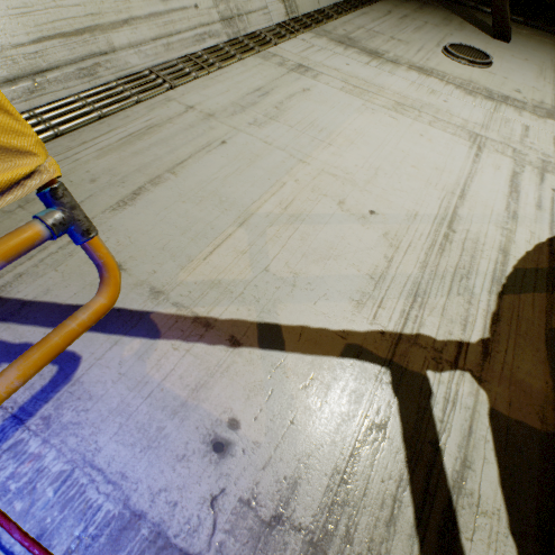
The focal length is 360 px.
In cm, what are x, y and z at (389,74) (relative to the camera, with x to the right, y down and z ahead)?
(150, -272, 461)

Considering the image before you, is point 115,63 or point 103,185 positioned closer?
point 103,185

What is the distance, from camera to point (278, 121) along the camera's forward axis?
3397 mm

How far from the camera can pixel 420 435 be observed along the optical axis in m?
1.72

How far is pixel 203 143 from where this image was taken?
299cm

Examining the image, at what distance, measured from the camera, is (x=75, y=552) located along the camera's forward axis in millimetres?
1327

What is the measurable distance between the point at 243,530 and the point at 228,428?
372 mm

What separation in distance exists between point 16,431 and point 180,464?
67 cm

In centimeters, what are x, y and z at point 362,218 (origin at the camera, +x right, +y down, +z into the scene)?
(64, -45, 266)

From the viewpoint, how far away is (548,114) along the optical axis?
4.55 metres

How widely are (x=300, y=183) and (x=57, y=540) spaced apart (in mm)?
2427

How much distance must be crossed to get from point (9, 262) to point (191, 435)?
3.17ft

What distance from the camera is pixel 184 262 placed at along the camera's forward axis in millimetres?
2178

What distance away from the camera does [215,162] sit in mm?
2848

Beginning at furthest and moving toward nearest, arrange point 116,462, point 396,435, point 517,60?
point 517,60 > point 396,435 > point 116,462

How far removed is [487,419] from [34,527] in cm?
197

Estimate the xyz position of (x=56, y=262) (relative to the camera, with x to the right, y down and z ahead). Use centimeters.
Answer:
(-123, -9, 206)

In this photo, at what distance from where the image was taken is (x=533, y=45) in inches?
267

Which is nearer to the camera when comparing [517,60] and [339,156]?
[339,156]

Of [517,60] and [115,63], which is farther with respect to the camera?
[517,60]

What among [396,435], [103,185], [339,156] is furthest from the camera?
[339,156]

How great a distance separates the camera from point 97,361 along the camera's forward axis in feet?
5.73

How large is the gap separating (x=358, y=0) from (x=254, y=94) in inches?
196
